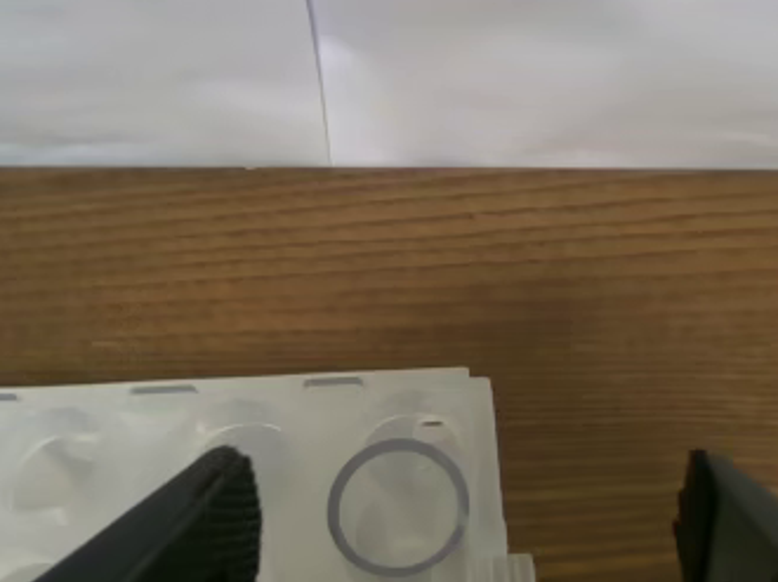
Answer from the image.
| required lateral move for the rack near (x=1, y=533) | left |
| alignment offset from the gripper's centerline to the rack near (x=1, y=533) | 80 mm to the left, 29 mm down |
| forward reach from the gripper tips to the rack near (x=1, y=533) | 18 mm |
